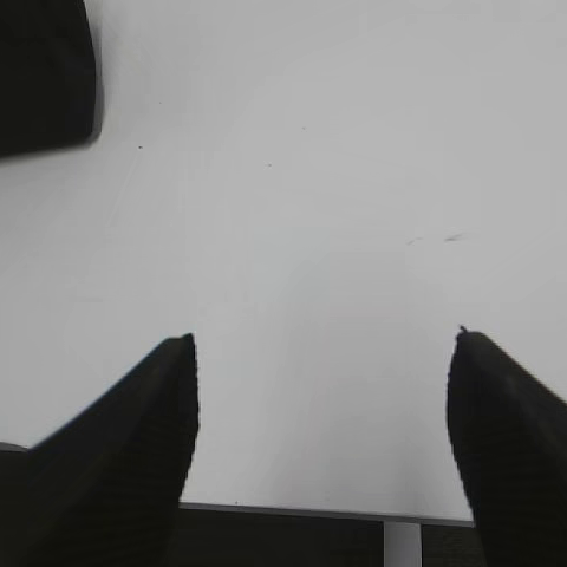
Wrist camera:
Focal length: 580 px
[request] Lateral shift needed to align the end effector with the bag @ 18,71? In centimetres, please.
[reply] Left 19.2 cm.
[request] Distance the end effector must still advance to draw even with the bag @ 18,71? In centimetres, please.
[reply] 29.7 cm.
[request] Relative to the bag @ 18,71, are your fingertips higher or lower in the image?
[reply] Lower.
